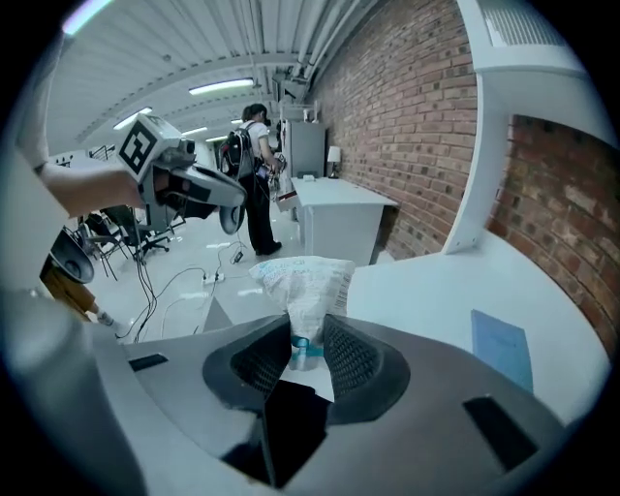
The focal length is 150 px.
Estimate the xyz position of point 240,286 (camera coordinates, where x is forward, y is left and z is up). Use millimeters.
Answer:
(1164, 582, -363)

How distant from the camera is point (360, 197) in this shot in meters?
0.903

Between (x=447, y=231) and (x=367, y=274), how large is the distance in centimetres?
60.9

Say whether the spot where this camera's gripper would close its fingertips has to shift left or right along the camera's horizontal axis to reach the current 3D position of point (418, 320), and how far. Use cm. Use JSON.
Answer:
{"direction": "right", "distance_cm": 18.1}

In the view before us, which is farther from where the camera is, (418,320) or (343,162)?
(343,162)

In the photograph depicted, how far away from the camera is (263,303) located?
3.390 feet

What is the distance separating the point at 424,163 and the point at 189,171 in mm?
944

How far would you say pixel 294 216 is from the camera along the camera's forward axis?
92.47 inches

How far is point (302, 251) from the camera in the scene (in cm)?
163.1

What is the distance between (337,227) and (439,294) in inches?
26.41

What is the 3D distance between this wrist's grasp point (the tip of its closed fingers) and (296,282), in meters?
0.024

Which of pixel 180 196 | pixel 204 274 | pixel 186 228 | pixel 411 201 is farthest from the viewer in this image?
pixel 186 228

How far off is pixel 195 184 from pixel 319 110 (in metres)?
2.817

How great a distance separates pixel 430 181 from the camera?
593mm

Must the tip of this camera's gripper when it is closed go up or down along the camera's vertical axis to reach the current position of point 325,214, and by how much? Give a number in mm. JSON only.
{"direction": "up", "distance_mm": 213}

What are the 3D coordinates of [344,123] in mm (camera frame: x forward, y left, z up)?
(1326, -383, 1311)

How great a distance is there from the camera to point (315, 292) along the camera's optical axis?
0.110 meters

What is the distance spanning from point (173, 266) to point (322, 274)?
6.500 feet

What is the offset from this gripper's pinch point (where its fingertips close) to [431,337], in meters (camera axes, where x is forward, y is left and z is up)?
(0.052, -0.187, -0.086)

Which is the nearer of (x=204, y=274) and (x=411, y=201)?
(x=411, y=201)

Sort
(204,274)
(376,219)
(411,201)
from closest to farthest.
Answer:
(411,201) < (376,219) < (204,274)

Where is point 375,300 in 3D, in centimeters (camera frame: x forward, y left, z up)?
(22.6, -11.1, -9.6)

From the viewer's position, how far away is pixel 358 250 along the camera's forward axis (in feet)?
3.258

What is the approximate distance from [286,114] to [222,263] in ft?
7.805

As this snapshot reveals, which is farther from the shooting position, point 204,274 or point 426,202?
point 204,274

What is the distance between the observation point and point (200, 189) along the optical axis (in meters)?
0.170

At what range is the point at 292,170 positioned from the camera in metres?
1.930
